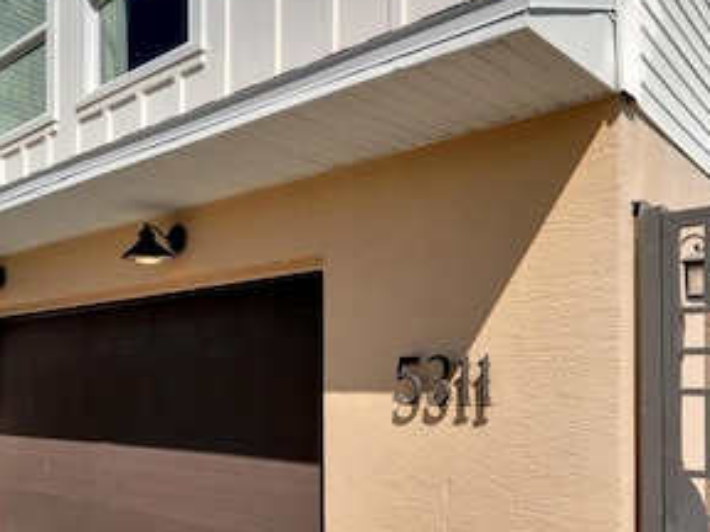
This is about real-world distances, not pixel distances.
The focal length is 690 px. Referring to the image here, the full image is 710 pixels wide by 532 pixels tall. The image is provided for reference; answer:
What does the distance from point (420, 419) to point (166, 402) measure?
2997 mm

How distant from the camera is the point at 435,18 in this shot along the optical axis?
2530 millimetres

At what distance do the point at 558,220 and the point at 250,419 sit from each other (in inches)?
112

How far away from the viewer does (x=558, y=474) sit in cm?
264

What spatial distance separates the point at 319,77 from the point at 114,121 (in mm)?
2372

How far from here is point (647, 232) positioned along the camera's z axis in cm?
266

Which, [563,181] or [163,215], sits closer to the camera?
[563,181]

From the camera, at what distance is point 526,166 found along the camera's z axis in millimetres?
2940

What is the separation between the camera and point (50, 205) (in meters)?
4.95

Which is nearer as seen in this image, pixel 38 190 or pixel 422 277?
pixel 422 277

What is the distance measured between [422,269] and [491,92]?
2.97 feet

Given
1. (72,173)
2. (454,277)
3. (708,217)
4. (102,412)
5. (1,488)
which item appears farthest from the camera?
(1,488)

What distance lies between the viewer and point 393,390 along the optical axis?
11.1 feet

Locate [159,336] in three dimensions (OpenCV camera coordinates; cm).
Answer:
(-145, 58, 583)

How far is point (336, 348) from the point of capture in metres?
3.70

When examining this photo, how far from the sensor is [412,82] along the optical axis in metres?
2.75

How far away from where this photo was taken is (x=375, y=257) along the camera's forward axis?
3543 millimetres

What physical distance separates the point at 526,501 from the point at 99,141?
3.68 metres

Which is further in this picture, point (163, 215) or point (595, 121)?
point (163, 215)

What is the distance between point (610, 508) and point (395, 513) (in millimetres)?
1178

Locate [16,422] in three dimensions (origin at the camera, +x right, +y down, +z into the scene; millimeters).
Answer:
(-3271, 1629, 7702)

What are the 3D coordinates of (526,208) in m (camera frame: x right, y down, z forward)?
(0.73, -0.24, 2.91)

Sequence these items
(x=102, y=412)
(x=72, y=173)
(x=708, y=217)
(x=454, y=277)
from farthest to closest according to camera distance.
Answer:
(x=102, y=412), (x=72, y=173), (x=454, y=277), (x=708, y=217)
